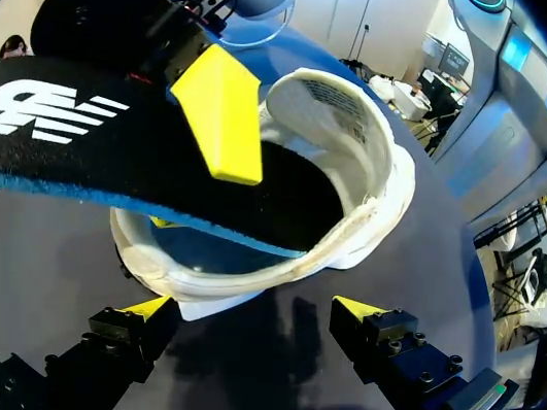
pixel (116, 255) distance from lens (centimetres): 17
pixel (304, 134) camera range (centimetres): 14
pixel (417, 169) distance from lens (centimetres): 29
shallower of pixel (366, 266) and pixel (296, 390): pixel (296, 390)
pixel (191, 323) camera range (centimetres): 16
